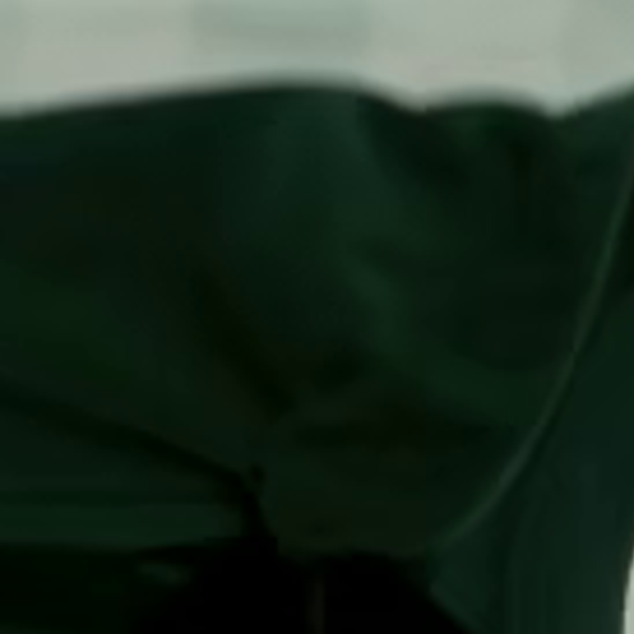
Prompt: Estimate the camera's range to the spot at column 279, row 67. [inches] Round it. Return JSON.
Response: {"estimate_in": 9}

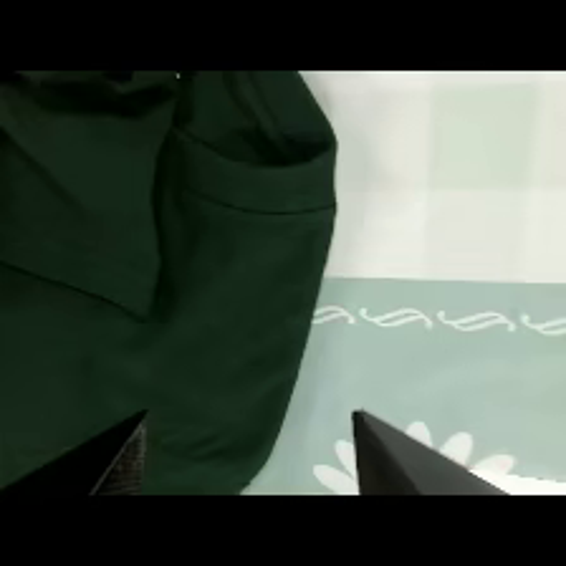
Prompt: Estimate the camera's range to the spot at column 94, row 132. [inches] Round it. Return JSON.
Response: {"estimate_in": 11}

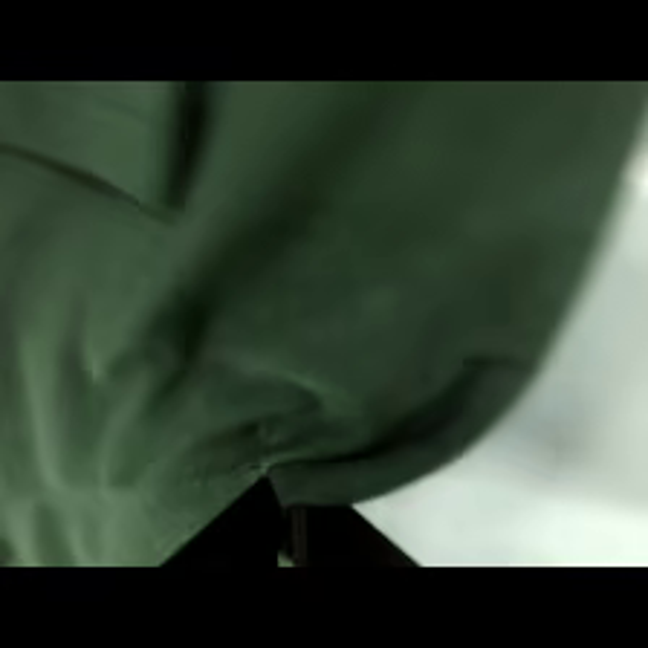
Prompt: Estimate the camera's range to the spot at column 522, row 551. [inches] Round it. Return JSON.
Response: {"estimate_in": 6}

